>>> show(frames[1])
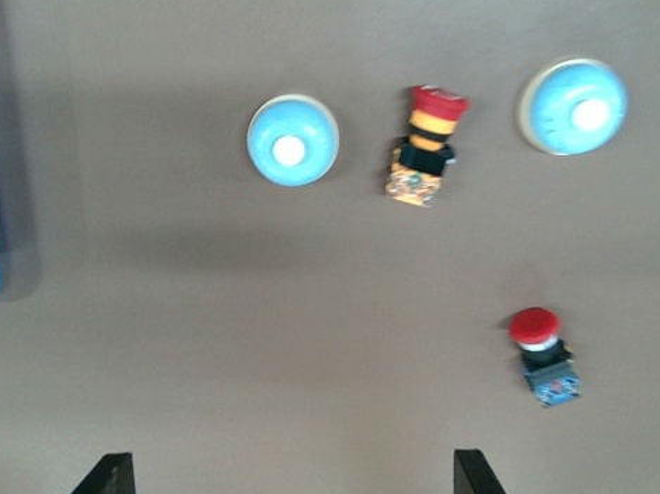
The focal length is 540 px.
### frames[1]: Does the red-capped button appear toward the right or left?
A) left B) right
B) right

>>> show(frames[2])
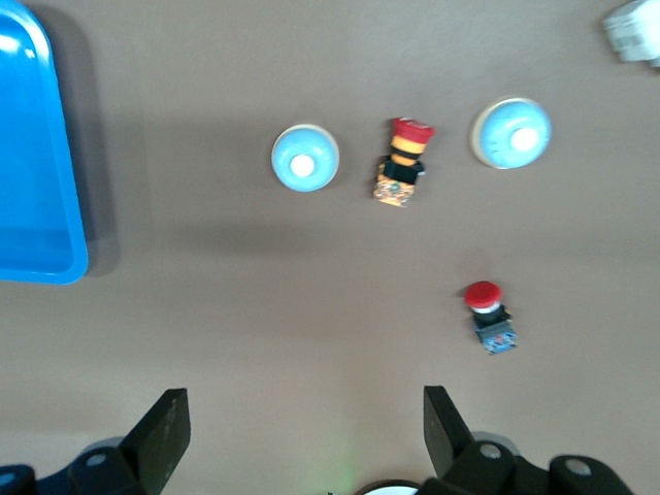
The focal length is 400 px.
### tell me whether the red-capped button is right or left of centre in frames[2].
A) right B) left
A) right

